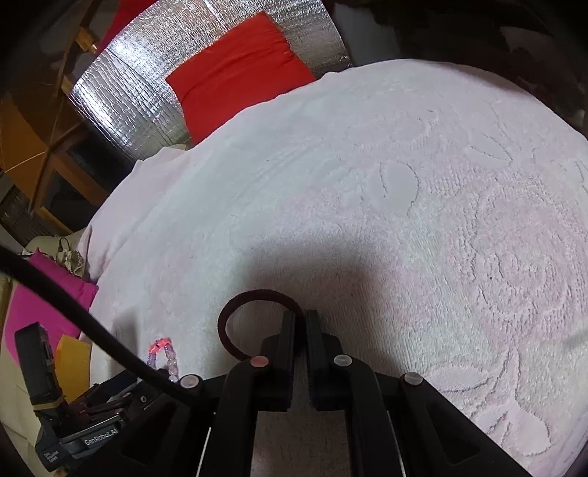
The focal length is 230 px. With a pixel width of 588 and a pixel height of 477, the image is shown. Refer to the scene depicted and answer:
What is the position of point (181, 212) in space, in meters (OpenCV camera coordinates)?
(-0.162, -0.064, 0.282)

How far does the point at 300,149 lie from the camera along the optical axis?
0.728 ft

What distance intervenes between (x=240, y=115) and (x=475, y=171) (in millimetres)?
448

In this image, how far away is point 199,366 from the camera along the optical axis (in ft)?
0.462

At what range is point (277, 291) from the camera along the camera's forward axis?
0.471 feet

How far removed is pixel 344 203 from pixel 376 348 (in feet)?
0.334

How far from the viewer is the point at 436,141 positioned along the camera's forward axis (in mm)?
151

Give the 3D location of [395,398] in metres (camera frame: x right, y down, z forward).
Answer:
(0.036, 0.052, 0.066)

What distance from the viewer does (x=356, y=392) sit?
6.3 centimetres

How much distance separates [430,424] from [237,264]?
161mm

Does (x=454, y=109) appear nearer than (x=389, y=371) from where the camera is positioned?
No

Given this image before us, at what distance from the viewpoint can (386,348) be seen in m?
0.100

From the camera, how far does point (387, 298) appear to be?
113 millimetres

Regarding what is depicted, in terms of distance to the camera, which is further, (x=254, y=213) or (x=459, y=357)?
(x=254, y=213)

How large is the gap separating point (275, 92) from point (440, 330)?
0.628 meters

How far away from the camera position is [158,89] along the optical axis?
54.0 cm

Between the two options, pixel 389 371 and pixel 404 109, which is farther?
pixel 404 109

